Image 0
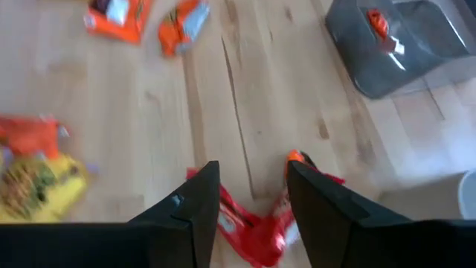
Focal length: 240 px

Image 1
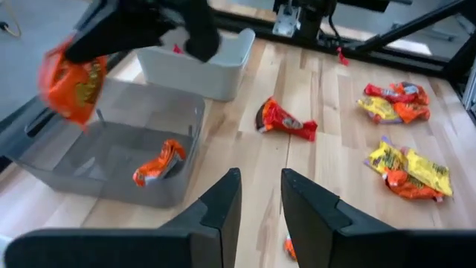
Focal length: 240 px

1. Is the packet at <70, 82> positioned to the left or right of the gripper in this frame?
Left.
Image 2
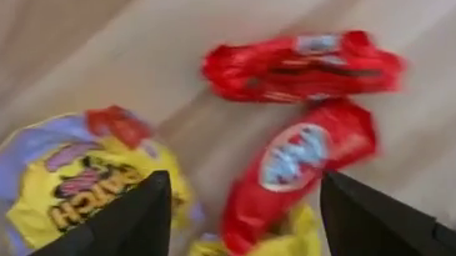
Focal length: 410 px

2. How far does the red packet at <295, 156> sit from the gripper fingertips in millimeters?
Around 68 millimeters.
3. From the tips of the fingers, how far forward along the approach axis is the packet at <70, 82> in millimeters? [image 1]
Around 104 millimeters.
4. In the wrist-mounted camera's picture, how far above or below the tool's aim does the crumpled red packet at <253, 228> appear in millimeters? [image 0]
Down: 71 millimeters.
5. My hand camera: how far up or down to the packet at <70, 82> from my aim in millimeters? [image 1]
Up: 30 millimeters.
